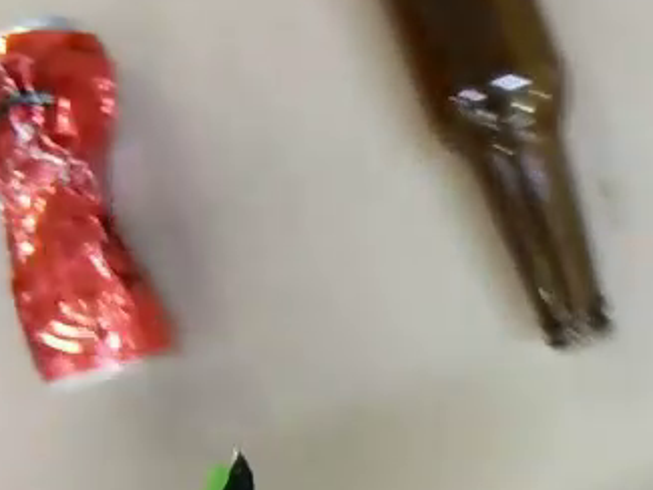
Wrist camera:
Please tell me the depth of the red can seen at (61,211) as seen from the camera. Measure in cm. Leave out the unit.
24.2
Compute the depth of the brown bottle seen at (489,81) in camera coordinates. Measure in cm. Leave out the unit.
23.1
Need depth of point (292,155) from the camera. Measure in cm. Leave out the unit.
28.1
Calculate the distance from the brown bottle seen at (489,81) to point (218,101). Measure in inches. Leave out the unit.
4.3
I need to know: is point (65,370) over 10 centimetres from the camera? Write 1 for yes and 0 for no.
1
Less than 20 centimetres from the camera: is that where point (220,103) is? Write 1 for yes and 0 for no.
0
